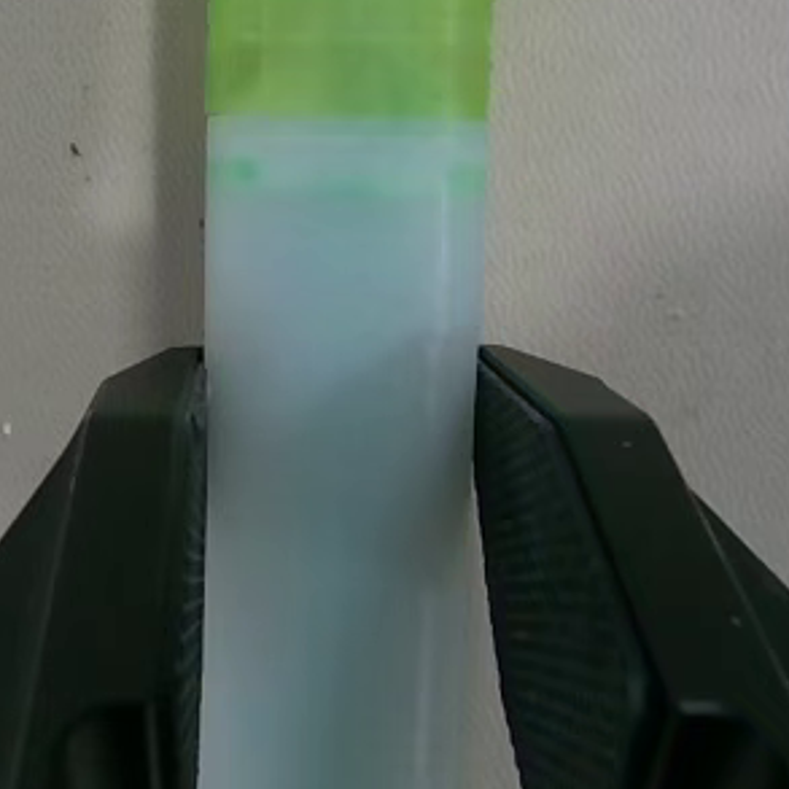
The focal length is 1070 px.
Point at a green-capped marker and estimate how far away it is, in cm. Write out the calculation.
Location: (346, 332)
Edges: (205, 324), (477, 334)
Apparent size = √((477 − 205)² + (334 − 324)²) = 272 px
Actual size ≈ 2.5 cm
Distance from the camera = focal length × actual size ÷ apparent size = 1070 × 2.5 ÷ 272 = 9.8 cm
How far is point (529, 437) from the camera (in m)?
0.084
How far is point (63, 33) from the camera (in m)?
0.105
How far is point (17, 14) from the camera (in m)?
0.106
